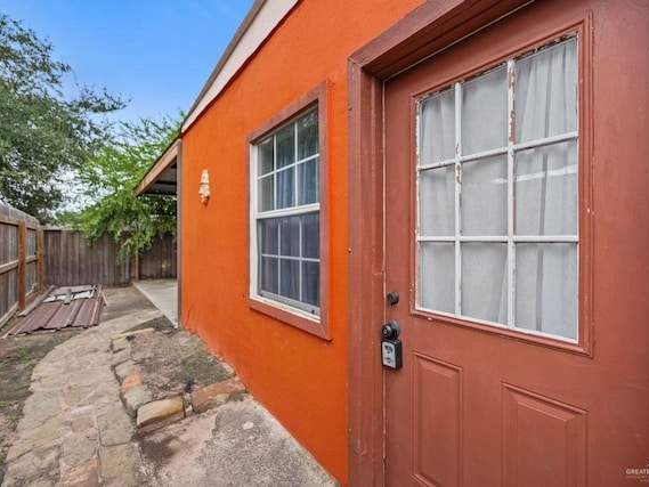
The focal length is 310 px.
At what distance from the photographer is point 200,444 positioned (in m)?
2.14

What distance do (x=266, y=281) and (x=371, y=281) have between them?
4.56 feet

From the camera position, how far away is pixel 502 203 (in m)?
1.20

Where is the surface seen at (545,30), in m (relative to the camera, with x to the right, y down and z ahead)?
(0.74, -0.72, 1.05)

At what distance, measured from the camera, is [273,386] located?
94.1 inches

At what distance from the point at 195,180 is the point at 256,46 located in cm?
215

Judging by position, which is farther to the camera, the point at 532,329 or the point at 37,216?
the point at 37,216

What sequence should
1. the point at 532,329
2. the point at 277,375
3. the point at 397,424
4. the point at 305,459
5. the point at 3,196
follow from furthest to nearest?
1. the point at 3,196
2. the point at 277,375
3. the point at 305,459
4. the point at 397,424
5. the point at 532,329

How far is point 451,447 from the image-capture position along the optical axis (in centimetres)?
133

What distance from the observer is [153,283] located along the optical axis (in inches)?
404

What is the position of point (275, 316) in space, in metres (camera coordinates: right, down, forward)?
(-0.37, 0.55, 2.35)

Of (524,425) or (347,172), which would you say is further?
(347,172)

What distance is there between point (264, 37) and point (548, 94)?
2160 millimetres

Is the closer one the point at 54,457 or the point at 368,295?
the point at 368,295

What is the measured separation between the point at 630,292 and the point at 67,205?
16.4m

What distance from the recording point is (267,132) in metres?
2.48

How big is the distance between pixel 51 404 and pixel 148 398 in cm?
105

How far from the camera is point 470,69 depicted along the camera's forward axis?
4.12ft

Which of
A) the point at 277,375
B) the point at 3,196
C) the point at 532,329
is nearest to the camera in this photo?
the point at 532,329

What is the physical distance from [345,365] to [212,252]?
2480mm

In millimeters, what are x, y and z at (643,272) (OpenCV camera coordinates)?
(892, 80, 874)

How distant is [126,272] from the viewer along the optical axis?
10649 mm

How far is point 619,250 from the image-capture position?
0.91 meters
